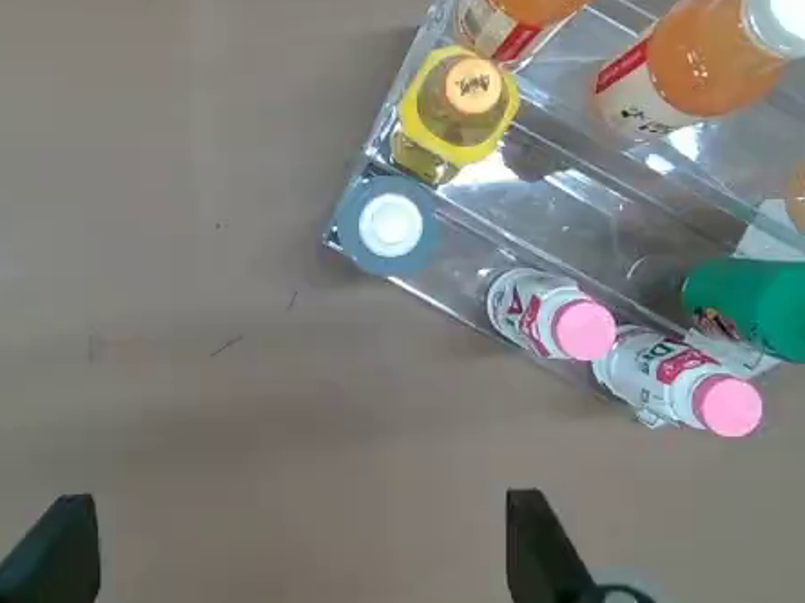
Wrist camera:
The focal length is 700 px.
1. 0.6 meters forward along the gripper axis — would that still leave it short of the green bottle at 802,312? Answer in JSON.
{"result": false}
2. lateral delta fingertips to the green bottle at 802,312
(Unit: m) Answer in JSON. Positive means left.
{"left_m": -0.28}
